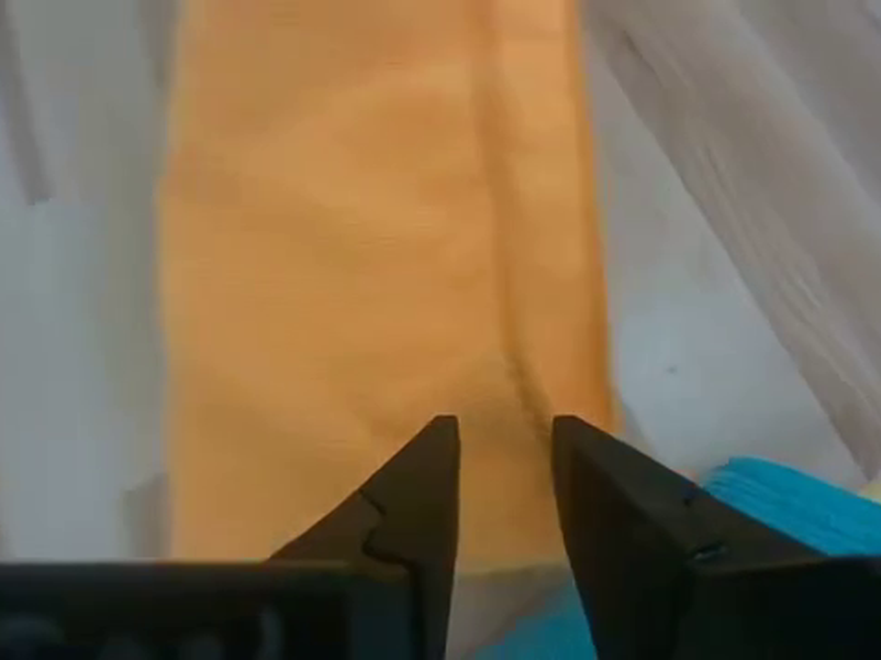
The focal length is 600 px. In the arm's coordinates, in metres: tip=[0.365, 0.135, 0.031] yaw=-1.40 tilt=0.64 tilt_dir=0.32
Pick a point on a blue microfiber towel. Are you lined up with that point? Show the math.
Blue microfiber towel: pixel (836, 521)
Going straight down, the gripper lands at: (507, 452)
Offset right in the image ≈ 0.070 m
Offset up in the image ≈ -0.016 m
Image right, in the arm's axes = (cos(yaw), sin(yaw)) = (cos(-1.40), sin(-1.40)) = (0.170, -0.985)
Image up, in the arm's axes = (-sin(yaw), cos(yaw)) = (0.985, 0.170)
Move = offset right * image right + offset up * image up = 0.070 * (0.170, -0.985) + (-0.016) * (0.985, 0.170) = (-0.004, -0.072) m
New position = tip + move = (0.365, 0.135) + (-0.004, -0.072) = (0.361, 0.063) m
Distance to move = sqrt((-0.004)^2 + (-0.072)^2) = 0.072 m
Lined up (within 0.02 m)? 0.072 >= 0.02, so no
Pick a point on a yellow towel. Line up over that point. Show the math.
Yellow towel: pixel (379, 239)
Going straight down, the gripper lands at: (507, 452)
Offset right in the image ≈ -0.035 m
Offset up in the image ≈ 0.059 m
Image right, in the arm's axes = (cos(yaw), sin(yaw)) = (cos(-1.40), sin(-1.40)) = (0.170, -0.985)
Image up, in the arm's axes = (-sin(yaw), cos(yaw)) = (0.985, 0.170)
Move = offset right * image right + offset up * image up = -0.035 * (0.170, -0.985) + 0.059 * (0.985, 0.170) = (0.052, 0.045) m
New position = tip + move = (0.365, 0.135) + (0.052, 0.045) = (0.417, 0.180) m
Distance to move = sqrt(0.052^2 + 0.045^2) = 0.069 m
Lined up before the move (within 0.02 m)? 0.069 >= 0.02, so no
